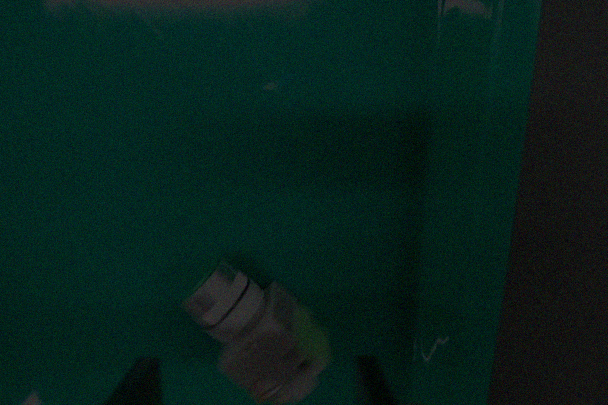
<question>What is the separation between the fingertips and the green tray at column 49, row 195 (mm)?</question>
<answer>122 millimeters</answer>
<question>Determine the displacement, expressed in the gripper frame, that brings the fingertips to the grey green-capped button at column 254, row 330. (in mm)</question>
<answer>Left 2 millimeters, then up 18 millimeters, then forward 17 millimeters</answer>
